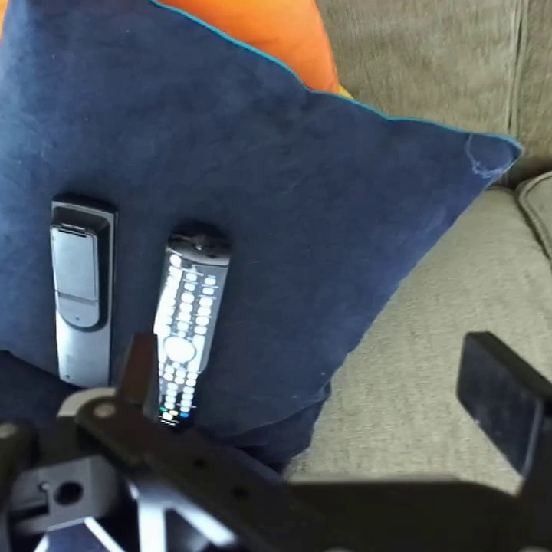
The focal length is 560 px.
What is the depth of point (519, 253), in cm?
69.9
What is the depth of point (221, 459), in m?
0.092
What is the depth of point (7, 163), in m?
0.441
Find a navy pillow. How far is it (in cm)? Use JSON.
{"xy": [150, 117], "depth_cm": 40.6}
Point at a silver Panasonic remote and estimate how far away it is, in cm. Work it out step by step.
Position in the image: (198, 248)
Edges: (154, 320), (213, 329)
Span in pixels = sqrt((213 - 154)^2 + (329 - 320)^2) = 60 px
Actual span ≈ 4.7 cm
Distance from the camera = focal length * actual span / span in pixels = 560 * 4.7 / 60 = 43.9 cm
